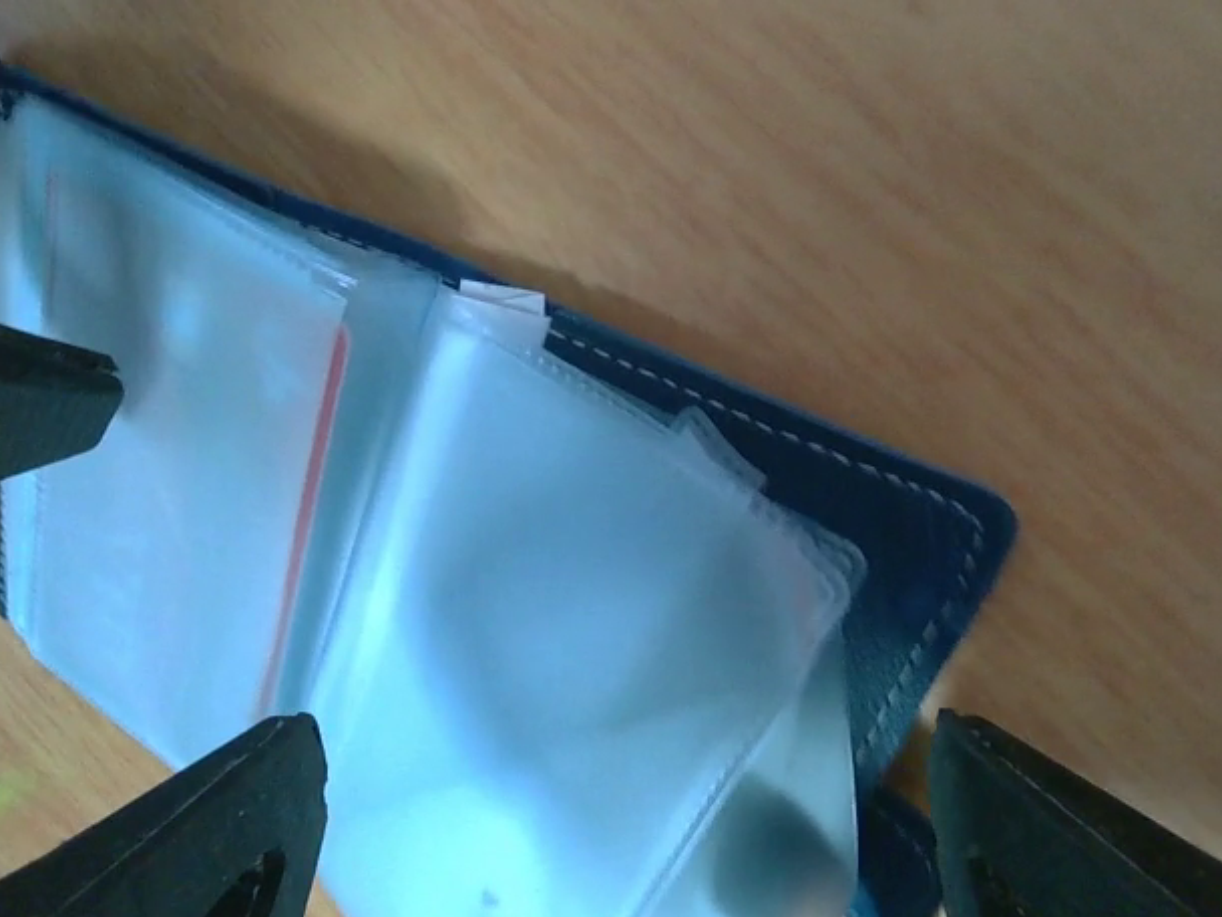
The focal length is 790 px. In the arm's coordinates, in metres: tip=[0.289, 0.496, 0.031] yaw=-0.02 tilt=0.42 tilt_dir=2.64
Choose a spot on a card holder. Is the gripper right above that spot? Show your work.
Card holder: pixel (935, 533)
Spot straight below the gripper: (624, 757)
Error right in the picture ~ 0.032 m
Error up in the picture ~ 0.028 m
Picture right, in the arm's axes = (cos(yaw), sin(yaw)) = (cos(-0.02), sin(-0.02)) = (1.000, -0.020)
Picture up, in the arm's axes = (-sin(yaw), cos(yaw)) = (0.020, 1.000)
Move = error right * picture right + error up * picture up = 0.032 * (1.000, -0.020) + 0.028 * (0.020, 1.000) = (0.033, 0.027) m
Target = tip + move = (0.289, 0.496) + (0.033, 0.027) = (0.322, 0.523) m
Distance to move = sqrt(0.033**2 + 0.027**2) = 0.043 m
Lined up (within 0.02 m)? 0.043 >= 0.02, so no
